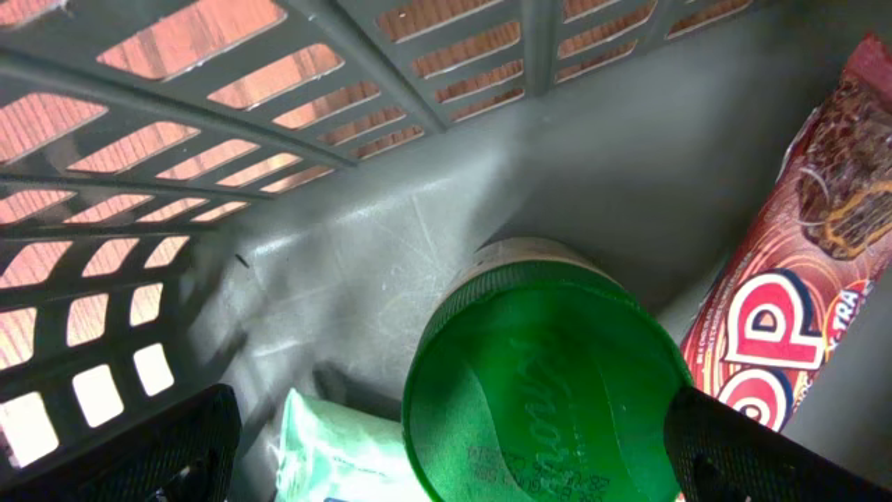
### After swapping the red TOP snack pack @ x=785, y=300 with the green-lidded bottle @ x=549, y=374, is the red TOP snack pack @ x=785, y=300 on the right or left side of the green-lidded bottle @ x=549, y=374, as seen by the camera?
left

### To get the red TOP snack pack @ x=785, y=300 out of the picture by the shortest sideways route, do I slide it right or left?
right

